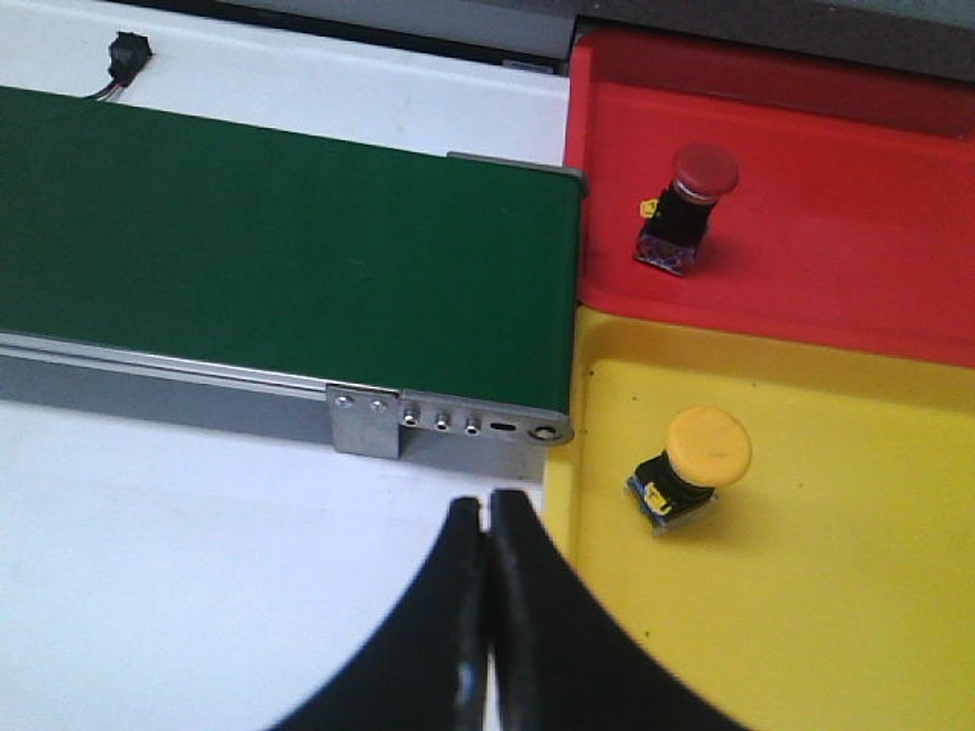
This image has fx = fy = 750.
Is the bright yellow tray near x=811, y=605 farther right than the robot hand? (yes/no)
Yes

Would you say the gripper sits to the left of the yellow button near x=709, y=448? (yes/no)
Yes

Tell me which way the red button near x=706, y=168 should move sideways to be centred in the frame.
Left

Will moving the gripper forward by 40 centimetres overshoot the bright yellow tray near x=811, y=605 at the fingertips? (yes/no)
Yes

